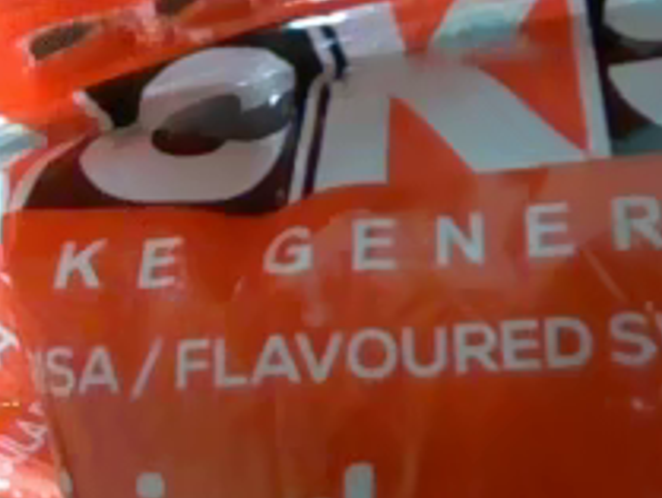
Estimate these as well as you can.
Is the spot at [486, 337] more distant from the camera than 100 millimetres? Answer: Nope
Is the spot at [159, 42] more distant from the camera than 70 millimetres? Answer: Yep
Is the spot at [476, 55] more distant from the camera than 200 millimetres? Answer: Nope
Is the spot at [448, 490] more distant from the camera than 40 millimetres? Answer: Yep
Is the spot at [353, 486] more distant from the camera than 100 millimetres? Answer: Nope
